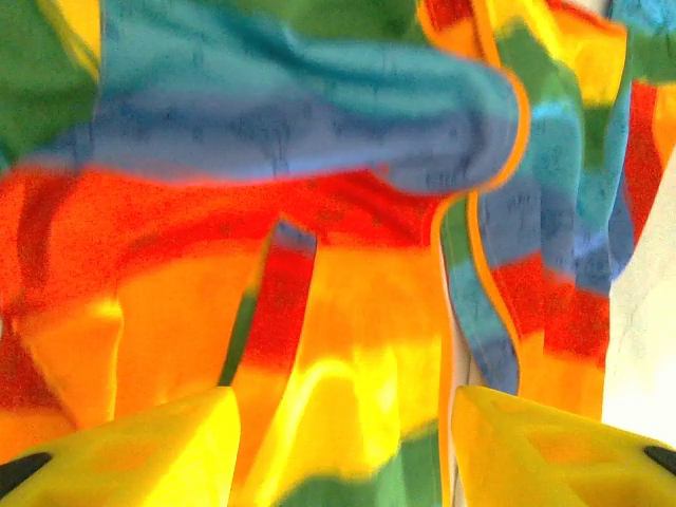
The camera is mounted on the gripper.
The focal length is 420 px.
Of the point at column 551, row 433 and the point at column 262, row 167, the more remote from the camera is the point at column 262, row 167.
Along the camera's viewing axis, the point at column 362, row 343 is two hundred twenty-three millimetres out.
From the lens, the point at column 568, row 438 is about seventy-one millimetres away.
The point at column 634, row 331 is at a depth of four hundred thirteen millimetres.
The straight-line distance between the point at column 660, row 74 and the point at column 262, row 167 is four hundred fifty-four millimetres.
